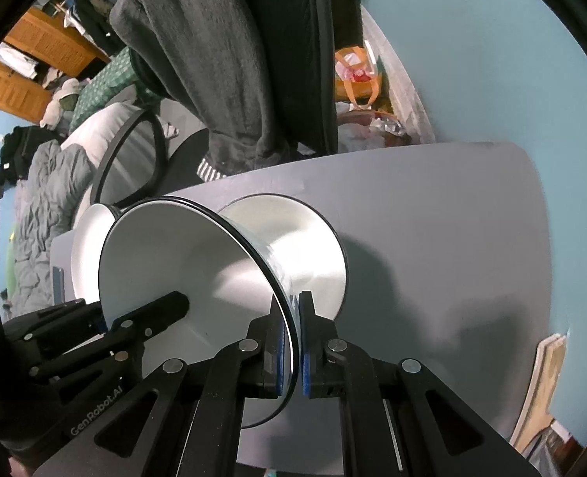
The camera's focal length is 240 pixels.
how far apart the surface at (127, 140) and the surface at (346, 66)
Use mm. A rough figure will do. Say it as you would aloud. Nine hundred fifty-four millimetres.
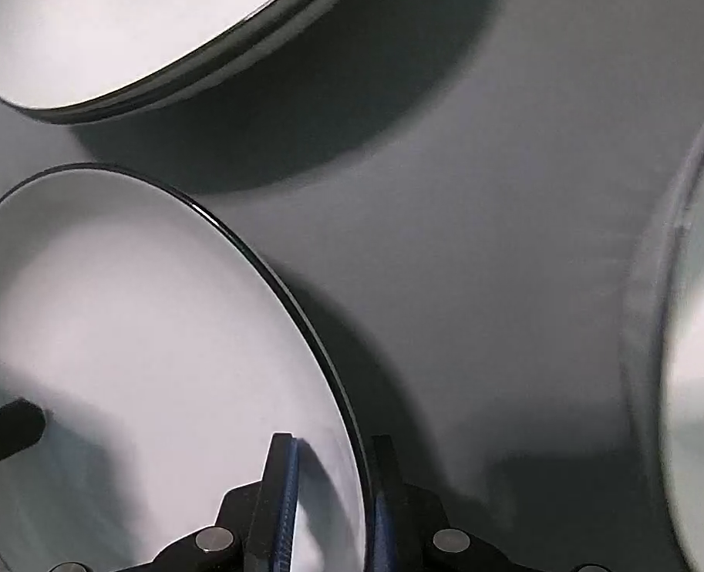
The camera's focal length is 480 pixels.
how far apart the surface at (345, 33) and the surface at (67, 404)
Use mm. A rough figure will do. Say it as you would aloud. One hundred fifty-five millimetres.
